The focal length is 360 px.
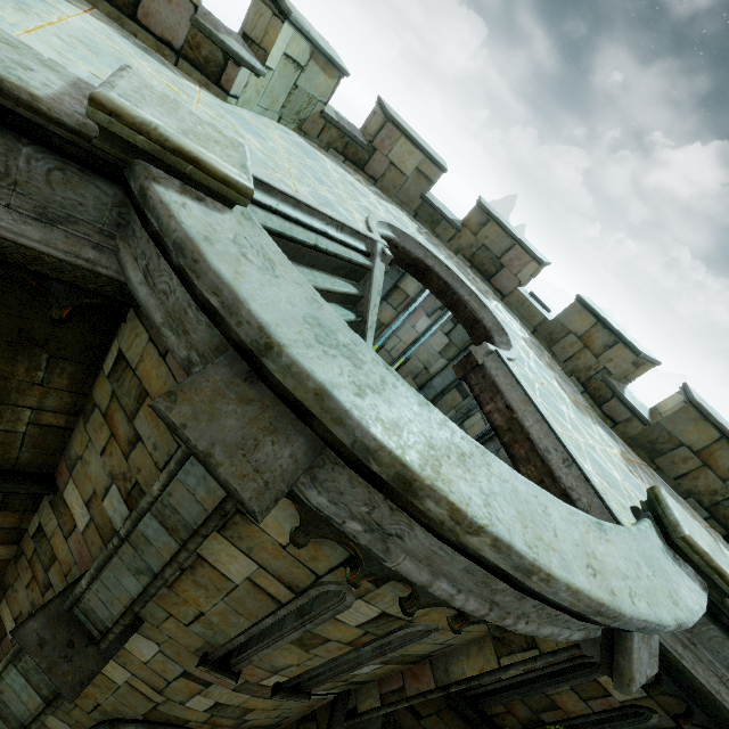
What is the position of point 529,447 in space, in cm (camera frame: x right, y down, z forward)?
(206, 103, 456)

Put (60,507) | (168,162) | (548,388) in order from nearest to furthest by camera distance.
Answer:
(168,162) → (60,507) → (548,388)

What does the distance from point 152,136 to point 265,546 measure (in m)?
3.16

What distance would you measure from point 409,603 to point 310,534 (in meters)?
1.09

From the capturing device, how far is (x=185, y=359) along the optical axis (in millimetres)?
2447

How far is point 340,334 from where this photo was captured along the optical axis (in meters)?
2.47

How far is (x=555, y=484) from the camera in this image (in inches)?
166

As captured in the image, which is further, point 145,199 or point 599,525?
point 599,525

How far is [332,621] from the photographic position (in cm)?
351

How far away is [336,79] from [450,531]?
8.16m

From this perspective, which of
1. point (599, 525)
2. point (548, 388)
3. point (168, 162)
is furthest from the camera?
point (548, 388)

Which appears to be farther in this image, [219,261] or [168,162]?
[168,162]

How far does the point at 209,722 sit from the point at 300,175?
8.00m

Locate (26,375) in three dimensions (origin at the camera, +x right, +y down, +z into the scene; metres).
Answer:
(-3.33, 0.11, 3.59)

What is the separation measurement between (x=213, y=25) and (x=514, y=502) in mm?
6591

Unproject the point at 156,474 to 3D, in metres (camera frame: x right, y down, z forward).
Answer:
(-1.93, 1.02, 3.39)

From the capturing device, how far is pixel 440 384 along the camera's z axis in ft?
37.0

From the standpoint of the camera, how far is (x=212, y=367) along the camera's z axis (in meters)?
2.18

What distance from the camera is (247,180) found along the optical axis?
2551 millimetres

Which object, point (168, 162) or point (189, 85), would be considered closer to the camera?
point (168, 162)

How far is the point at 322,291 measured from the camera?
443cm

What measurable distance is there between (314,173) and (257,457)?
5.30 m

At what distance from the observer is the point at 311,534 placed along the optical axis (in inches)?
111
